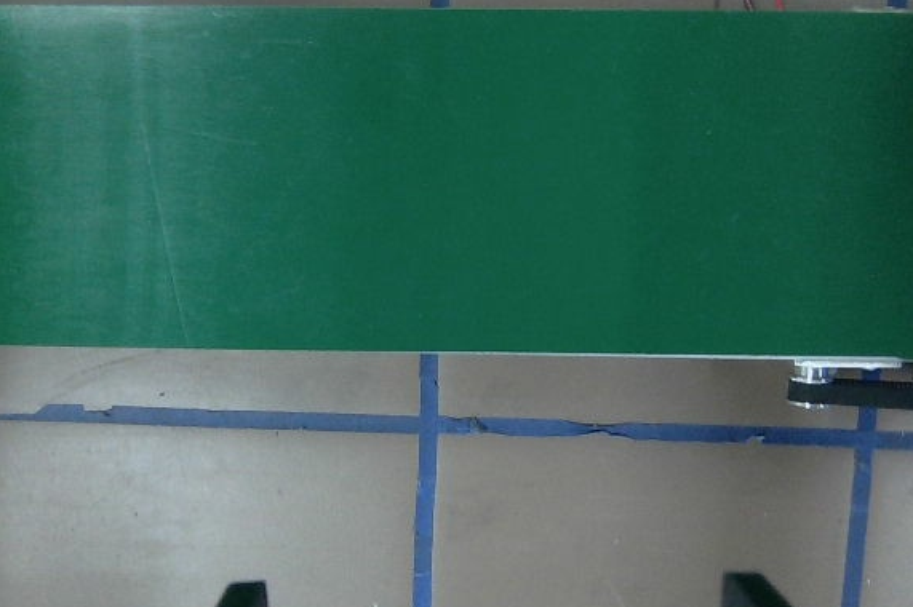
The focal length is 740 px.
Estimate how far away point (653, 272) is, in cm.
32.8
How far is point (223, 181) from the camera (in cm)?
33.2
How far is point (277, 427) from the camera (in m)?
0.411
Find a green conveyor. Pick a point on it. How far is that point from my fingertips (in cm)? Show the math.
Where the fingertips would meet: pixel (489, 591), depth ≈ 16.0 cm
Green conveyor: pixel (554, 181), depth ≈ 32.8 cm
Forward = object depth - fingertip depth = 32.8 - 16.0 = 16.8 cm
Right of the fingertips ≈ 4.1 cm
Down from the fingertips ≈ -12.1 cm
Straight-line distance = √(forward² + right² + down²) = √(16.8² + 4.1² + (-12.1)²) = 21.1 cm
